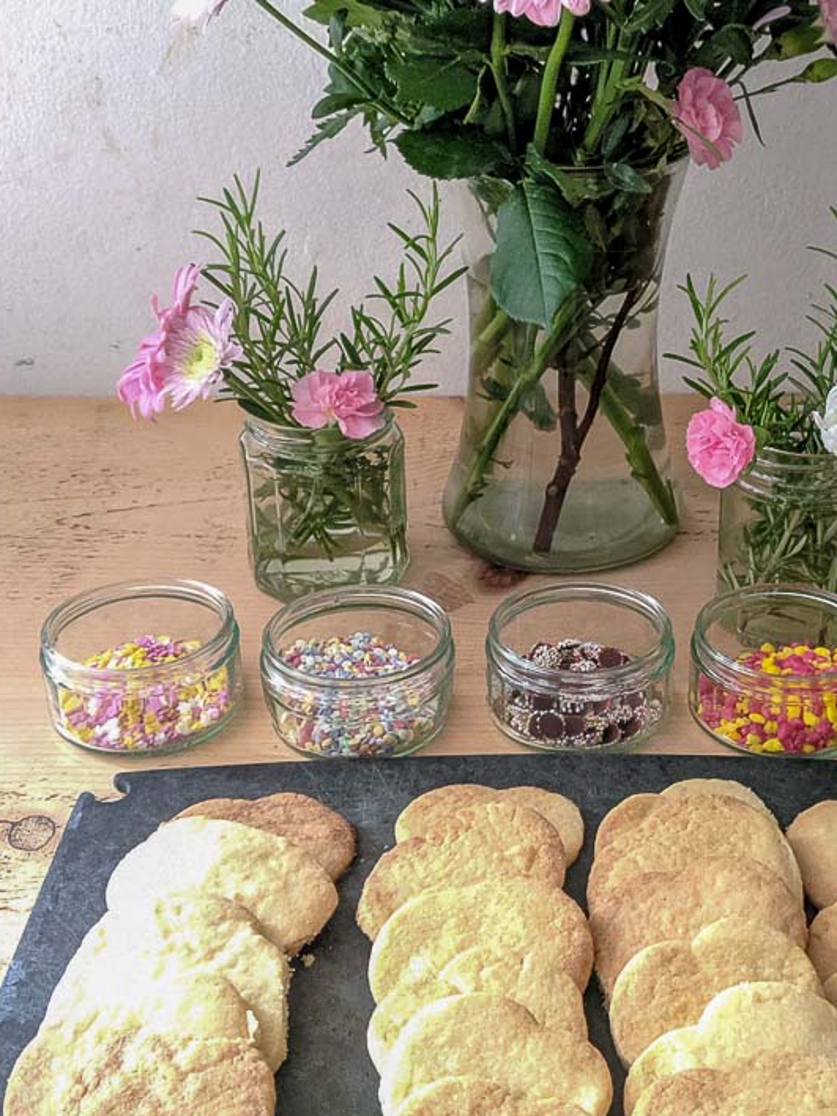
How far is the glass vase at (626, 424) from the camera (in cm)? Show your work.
Edges: (633, 195), (631, 566)
Actual size ≈ 25.4 cm
Apparent size = sqrt((633 - 631)^2 + (566 - 195)^2) = 371 px
Focal length ≈ 1650 px
Depth = focal length * actual size / apparent size = 1650 * 25.4 / 371 = 113.0 cm
